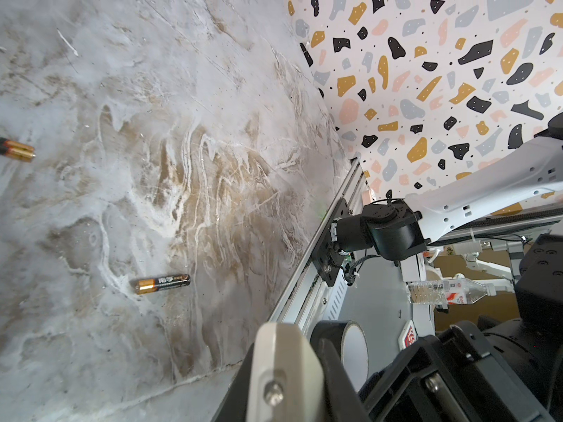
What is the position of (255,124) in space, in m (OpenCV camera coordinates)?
(-0.039, -0.121, 0.363)

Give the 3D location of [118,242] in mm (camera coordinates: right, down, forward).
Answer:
(-129, 24, 191)

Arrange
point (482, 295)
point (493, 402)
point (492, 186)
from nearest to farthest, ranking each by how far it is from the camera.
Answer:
point (493, 402) < point (492, 186) < point (482, 295)

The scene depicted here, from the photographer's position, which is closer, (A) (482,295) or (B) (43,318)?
(B) (43,318)

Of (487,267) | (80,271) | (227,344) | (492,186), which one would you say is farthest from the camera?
(487,267)

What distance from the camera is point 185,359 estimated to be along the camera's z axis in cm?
20.5

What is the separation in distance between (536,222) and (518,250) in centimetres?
9.8

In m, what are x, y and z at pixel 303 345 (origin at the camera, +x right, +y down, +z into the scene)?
(0.007, 0.038, 0.069)

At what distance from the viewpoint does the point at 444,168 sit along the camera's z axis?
62.0cm

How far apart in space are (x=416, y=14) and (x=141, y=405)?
739 mm

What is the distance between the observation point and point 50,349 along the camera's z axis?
14.8 cm

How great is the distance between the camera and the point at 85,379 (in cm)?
15.6

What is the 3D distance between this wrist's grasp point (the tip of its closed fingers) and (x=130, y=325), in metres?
0.152

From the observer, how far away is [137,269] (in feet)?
0.644

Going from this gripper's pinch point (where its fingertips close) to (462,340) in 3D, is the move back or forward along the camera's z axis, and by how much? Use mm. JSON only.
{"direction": "forward", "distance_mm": 36}

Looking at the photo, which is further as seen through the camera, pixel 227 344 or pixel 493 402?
pixel 227 344

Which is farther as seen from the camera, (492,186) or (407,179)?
(407,179)

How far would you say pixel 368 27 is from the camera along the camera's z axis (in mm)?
557

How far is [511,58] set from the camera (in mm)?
486

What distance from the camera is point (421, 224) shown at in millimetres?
356

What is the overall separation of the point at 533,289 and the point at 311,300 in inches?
9.80

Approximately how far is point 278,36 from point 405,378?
558 millimetres

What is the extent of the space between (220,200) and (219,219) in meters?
0.021

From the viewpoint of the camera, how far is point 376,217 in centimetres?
37.4

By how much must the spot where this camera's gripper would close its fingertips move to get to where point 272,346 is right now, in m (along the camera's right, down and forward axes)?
(-0.005, -0.018, -0.023)

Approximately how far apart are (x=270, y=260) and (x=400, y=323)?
54.6cm

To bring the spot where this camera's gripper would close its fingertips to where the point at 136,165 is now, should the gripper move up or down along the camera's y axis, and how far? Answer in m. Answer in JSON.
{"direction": "up", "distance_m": 0.092}
